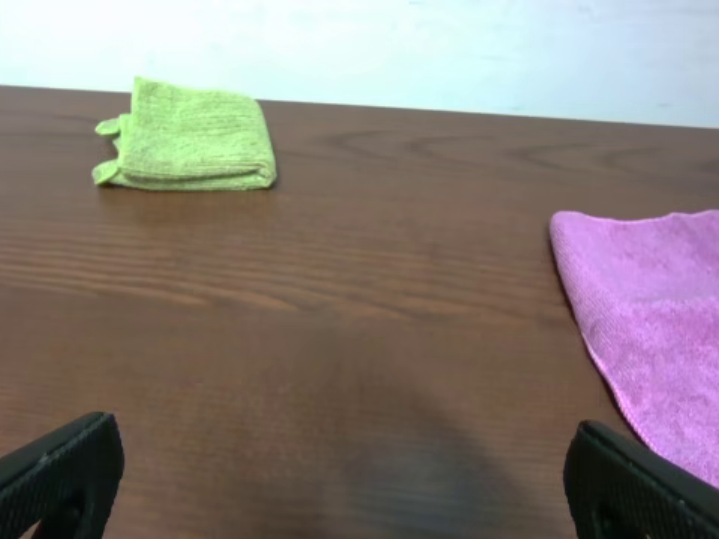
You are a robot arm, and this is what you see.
Question: To put the green cloth at pixel column 192, row 139 dead centre, is aiming the camera a bit more to the right the correct fix?
A. yes
B. no
Answer: B

Question: Scanning this image left to right, as in English, would you reach the mauve cloth at pixel column 691, row 285 before or after the centre?
A. before
B. after
Answer: B

Question: Within the frame, could more equal-width items be lined up side by side to the left of the mauve cloth at pixel column 691, row 285 than to its right?
A. yes
B. no
Answer: A

